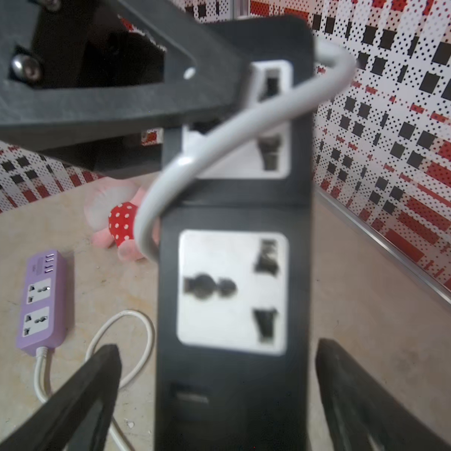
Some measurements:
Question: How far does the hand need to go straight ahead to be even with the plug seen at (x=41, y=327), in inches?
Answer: 7.6

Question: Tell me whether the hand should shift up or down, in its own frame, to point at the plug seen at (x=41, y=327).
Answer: down

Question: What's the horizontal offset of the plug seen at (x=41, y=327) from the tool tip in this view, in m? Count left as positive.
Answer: +0.250

